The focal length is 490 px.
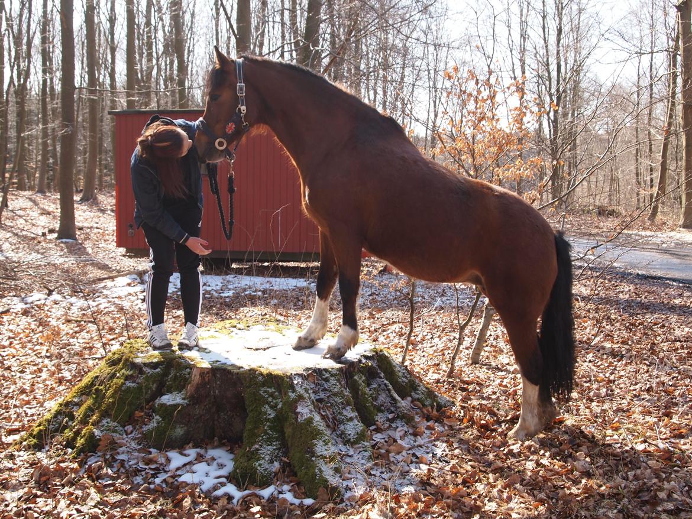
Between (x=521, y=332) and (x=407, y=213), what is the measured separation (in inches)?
51.2

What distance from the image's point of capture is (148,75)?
92.1 feet

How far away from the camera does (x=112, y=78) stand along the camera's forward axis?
26500 mm

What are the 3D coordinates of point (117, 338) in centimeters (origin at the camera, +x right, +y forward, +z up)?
(-319, 681, -110)

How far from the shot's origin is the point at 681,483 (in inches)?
129

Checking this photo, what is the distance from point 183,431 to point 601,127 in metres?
5.67

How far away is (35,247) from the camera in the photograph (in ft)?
47.6

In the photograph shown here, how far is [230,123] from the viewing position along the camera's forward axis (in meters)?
4.00

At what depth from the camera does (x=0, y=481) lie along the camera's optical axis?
3.21 metres

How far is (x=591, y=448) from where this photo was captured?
378cm

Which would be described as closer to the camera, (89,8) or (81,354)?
(81,354)

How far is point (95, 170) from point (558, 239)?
84.2 feet

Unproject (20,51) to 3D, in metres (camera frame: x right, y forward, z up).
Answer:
(-13.39, 20.08, 8.57)

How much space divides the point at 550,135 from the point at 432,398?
5.20 meters

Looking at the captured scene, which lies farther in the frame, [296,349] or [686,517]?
[296,349]

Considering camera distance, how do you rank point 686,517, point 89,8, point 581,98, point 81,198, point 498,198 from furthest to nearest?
point 81,198, point 89,8, point 581,98, point 498,198, point 686,517

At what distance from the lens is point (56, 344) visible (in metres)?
6.54

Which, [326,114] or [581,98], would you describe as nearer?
[326,114]

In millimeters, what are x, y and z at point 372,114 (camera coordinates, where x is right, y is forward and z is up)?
(222, 4113, 1226)

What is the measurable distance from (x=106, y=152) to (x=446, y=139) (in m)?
43.6

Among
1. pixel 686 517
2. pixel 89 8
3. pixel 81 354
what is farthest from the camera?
pixel 89 8

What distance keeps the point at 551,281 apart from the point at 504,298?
1.35 feet

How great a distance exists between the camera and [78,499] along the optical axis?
3.06 meters
